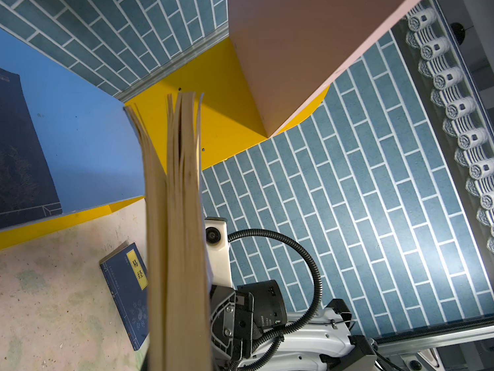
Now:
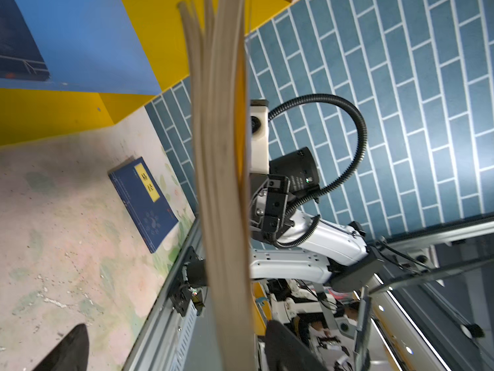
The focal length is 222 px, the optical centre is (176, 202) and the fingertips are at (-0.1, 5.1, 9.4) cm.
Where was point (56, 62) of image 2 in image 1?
[69, 195]
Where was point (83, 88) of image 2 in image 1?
[89, 206]
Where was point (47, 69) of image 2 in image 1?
[60, 207]
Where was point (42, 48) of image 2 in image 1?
[59, 184]
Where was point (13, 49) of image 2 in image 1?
[35, 199]
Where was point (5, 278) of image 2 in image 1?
out of view
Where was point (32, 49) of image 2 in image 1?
[51, 192]
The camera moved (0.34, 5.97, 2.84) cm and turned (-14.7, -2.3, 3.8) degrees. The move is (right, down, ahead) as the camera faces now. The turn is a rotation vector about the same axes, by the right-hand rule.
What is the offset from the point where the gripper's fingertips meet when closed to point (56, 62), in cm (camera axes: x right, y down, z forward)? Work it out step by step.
Same point in image 1: (69, 195)
Lens distortion: small, but non-square pixels can throw off triangulation
Depth ≈ 21.2 cm
Right of the camera ≈ -11.4 cm
Down from the camera ≈ -12.5 cm
Offset = (right, down, depth) - fingertips = (-11.4, -12.5, 21.2) - (-0.1, 5.1, 9.4) = (-11.3, -17.6, 11.8) cm
Between the fingers? no
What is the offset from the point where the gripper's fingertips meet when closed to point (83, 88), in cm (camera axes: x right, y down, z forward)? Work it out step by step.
Same point in image 1: (89, 206)
Lens distortion: small, but non-square pixels can throw off triangulation
Depth ≈ 24.3 cm
Right of the camera ≈ -10.1 cm
Down from the camera ≈ -11.7 cm
Offset = (right, down, depth) - fingertips = (-10.1, -11.7, 24.3) - (-0.1, 5.1, 9.4) = (-10.0, -16.8, 14.9) cm
Between the fingers? no
